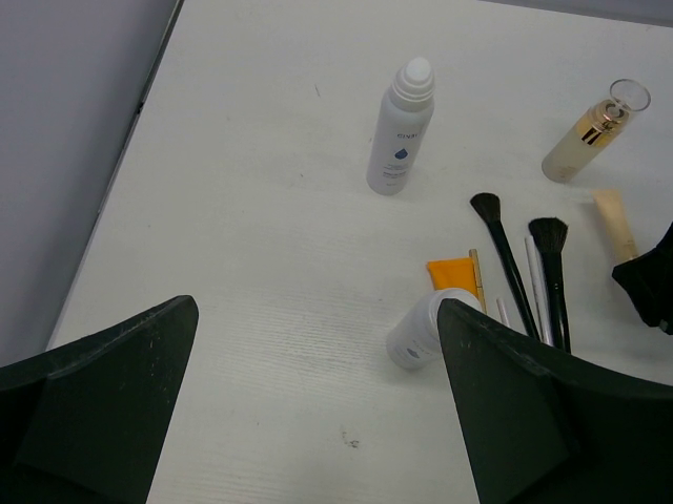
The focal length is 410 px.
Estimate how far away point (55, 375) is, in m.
0.075
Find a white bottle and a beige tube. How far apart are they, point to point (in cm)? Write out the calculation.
White bottle: at (407, 104), depth ≈ 30.6 cm
Beige tube: at (608, 198), depth ≈ 43.6 cm
Gap across the image ≈ 24.5 cm
Depth gap = 43.6 − 30.6 = 13.0 cm
Straight-line distance = √(gap across the image² + depth gap²) = √(24.5² + 13.0²) = 27.7 cm
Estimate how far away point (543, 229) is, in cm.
41.2
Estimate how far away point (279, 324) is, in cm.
38.0
